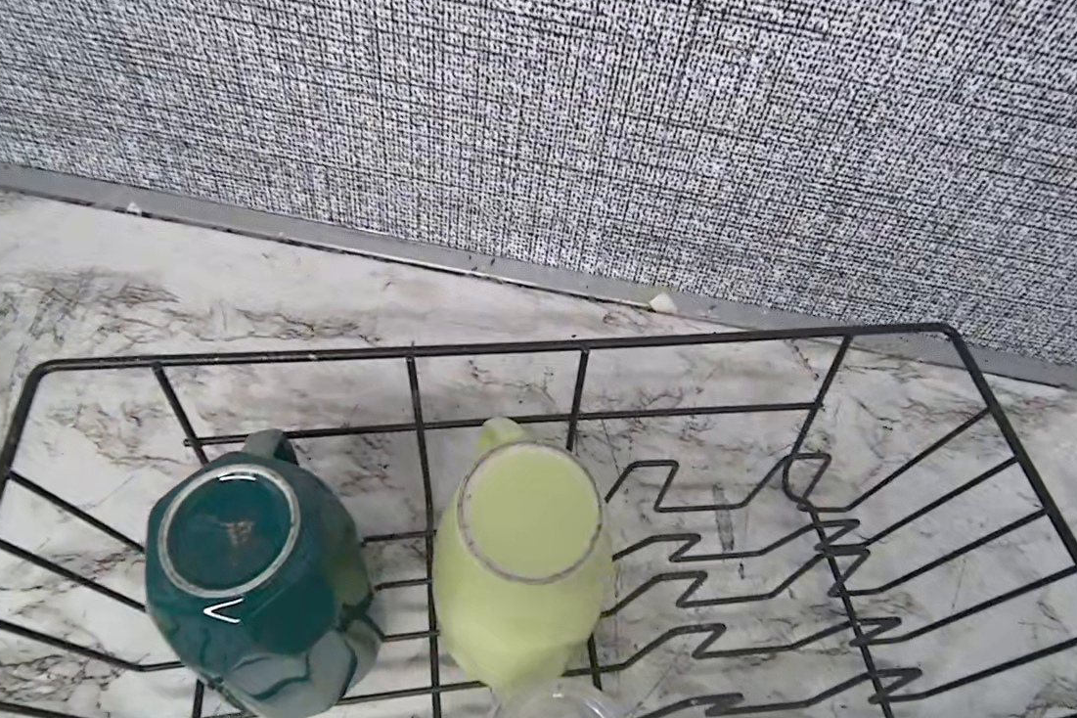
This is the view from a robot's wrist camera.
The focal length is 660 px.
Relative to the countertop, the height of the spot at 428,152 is 5.3 centimetres.
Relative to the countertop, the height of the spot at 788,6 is 18.4 centimetres.
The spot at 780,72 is 15.0 centimetres above the countertop.
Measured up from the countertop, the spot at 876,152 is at 11.3 centimetres.
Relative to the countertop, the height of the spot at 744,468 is 0.0 centimetres.
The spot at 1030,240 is 7.5 centimetres above the countertop.
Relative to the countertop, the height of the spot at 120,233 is 0.0 centimetres.
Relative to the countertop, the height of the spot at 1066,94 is 16.9 centimetres.
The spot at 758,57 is 15.5 centimetres above the countertop.
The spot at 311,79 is 8.8 centimetres above the countertop.
